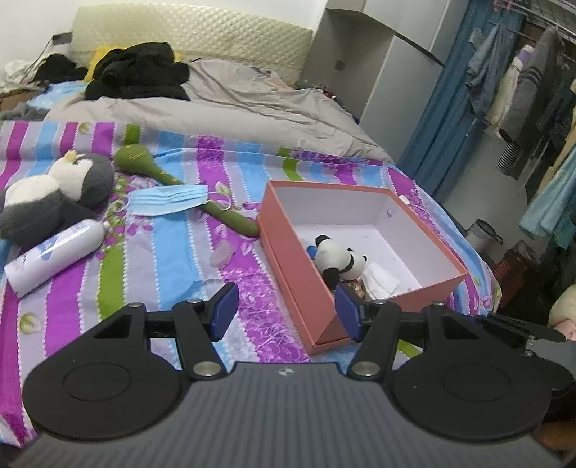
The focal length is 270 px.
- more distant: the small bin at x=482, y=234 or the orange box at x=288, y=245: The small bin
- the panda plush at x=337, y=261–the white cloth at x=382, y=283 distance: 12.3 centimeters
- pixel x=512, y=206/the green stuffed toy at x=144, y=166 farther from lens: Pixel x=512, y=206
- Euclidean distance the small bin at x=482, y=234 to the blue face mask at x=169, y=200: 224.4 centimeters
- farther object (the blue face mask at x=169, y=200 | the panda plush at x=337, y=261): The blue face mask
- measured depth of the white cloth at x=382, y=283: 48.8 centimeters
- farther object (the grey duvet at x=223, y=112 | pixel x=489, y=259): Pixel x=489, y=259
